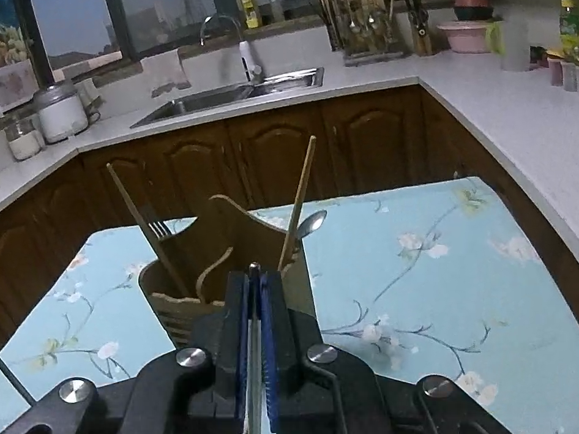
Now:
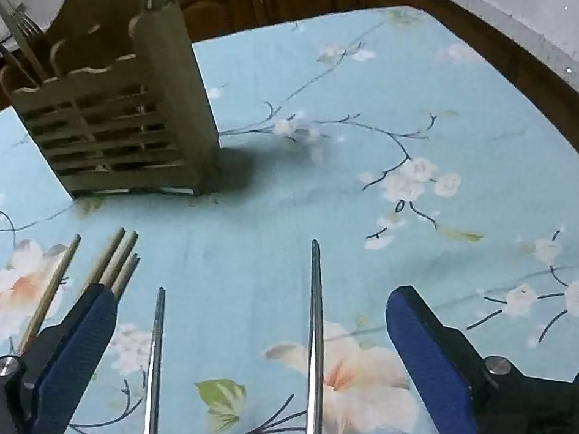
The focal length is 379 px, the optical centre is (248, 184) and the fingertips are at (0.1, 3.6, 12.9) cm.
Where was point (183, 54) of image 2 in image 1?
[303, 291]
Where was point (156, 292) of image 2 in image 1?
out of view
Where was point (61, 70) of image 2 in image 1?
[204, 298]
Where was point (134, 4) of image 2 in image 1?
[263, 239]
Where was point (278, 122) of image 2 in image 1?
[366, 327]
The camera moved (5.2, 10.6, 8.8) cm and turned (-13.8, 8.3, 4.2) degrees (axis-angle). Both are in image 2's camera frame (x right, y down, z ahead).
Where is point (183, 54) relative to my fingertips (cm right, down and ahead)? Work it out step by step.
Same point in image 1: (303, 291)
Lens distortion: too large to triangulate
Depth ≈ 25.9 cm
Right of the camera ≈ -4.7 cm
Down from the camera ≈ -9.4 cm
Offset = (right, down, depth) − fingertips = (-4.7, -9.4, 25.9) − (0.1, 3.6, 12.9) = (-4.8, -13.0, 13.0) cm
If I closed now, would that point be between the fingertips? no
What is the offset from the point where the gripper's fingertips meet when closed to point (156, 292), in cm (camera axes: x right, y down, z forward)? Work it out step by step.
Same point in image 1: out of view, so can't triangulate
Depth ≈ 22.4 cm
Right of the camera ≈ -5.7 cm
Down from the camera ≈ 6.7 cm
Offset = (right, down, depth) − fingertips = (-5.7, 6.7, 22.4) − (0.1, 3.6, 12.9) = (-5.8, 3.1, 9.5) cm
If I closed now, would that point be between the fingertips? no
